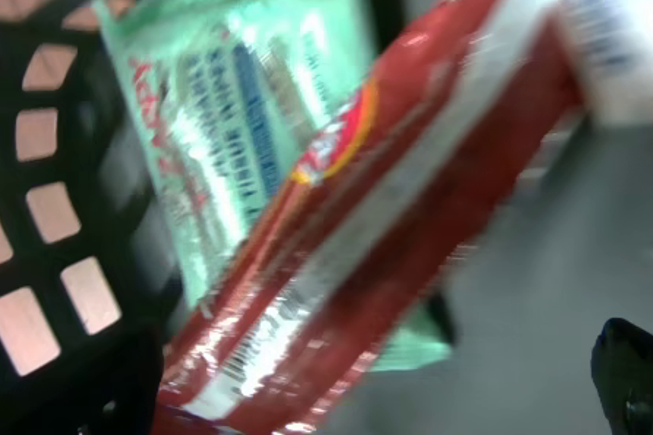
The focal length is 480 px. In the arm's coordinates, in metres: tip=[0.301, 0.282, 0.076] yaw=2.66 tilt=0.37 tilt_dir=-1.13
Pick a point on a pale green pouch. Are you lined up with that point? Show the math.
Pale green pouch: pixel (242, 47)
Going straight down, the gripper lands at: (392, 305)
Gap right in the image ~ -0.044 m
Gap up in the image ~ 0.058 m
Image right, in the arm's axes = (cos(yaw), sin(yaw)) = (cos(2.66), sin(2.66)) = (-0.886, 0.463)
Image up, in the arm's axes = (-sin(yaw), cos(yaw)) = (-0.463, -0.886)
Move = gap right * image right + gap up * image up = -0.044 * (-0.886, 0.463) + 0.058 * (-0.463, -0.886) = (0.012, -0.072) m
Target = tip + move = (0.301, 0.282) + (0.012, -0.072) = (0.313, 0.210) m
Distance to move = sqrt(0.012**2 + (-0.072)**2) = 0.073 m
Lined up (within 0.02 m)? 0.073 >= 0.02, so no
